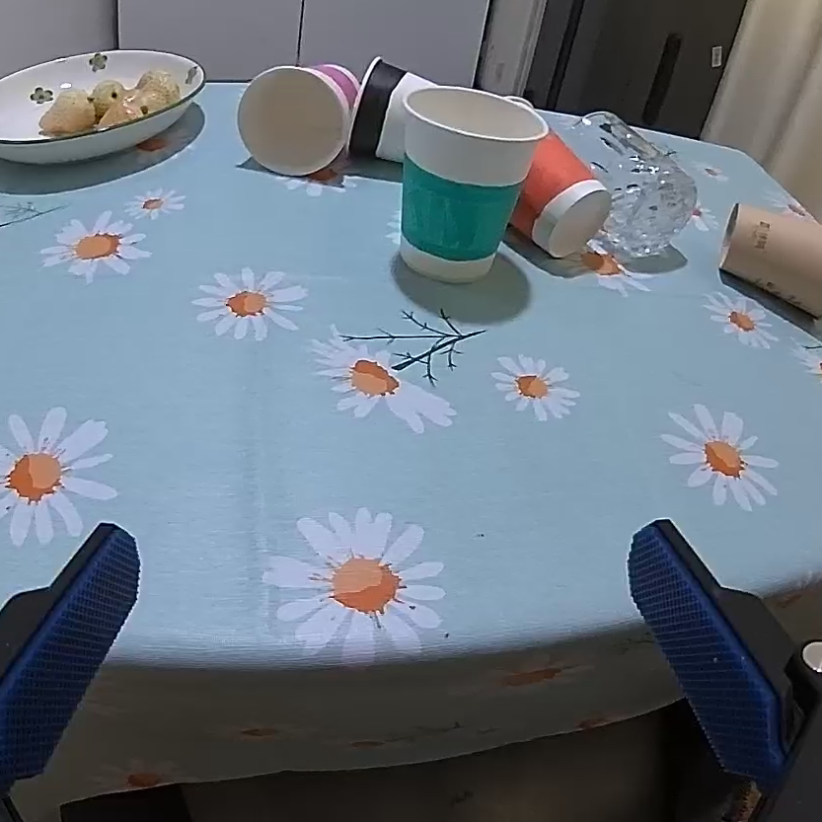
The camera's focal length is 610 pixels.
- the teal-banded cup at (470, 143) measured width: 2.4 in
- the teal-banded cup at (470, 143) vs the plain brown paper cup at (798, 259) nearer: The teal-banded cup
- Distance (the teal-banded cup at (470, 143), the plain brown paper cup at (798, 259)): 10.2 in
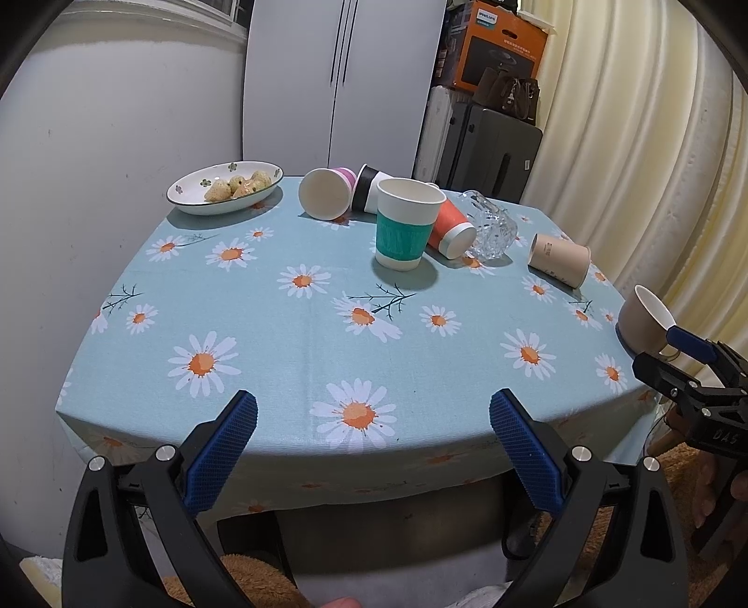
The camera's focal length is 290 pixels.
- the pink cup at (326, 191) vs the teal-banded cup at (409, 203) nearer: The teal-banded cup
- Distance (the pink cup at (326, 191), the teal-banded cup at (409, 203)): 6.3 in
